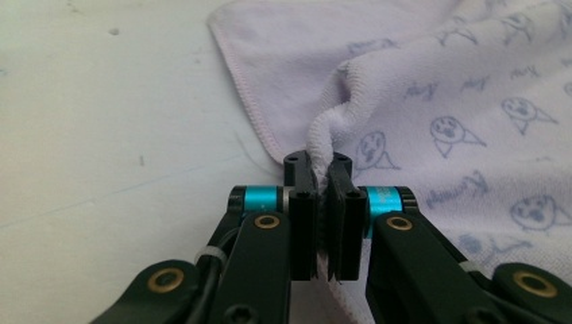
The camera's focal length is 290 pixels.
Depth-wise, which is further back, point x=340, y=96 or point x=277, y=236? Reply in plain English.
Between point x=340, y=96 and point x=277, y=236, the greater distance from the camera belongs to point x=340, y=96.

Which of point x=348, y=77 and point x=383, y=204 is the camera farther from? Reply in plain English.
Measured from the camera, the farther of point x=348, y=77 and point x=383, y=204 is point x=348, y=77.

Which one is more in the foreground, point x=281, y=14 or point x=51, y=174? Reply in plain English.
Of point x=281, y=14 and point x=51, y=174, the one in front from the camera's view is point x=51, y=174.

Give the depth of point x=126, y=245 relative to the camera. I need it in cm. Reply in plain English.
The distance from the camera to point x=126, y=245 comes out to 10.5 centimeters.

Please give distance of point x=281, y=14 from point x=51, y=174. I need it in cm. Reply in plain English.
The vector from point x=281, y=14 to point x=51, y=174 has a length of 16.1 centimeters.

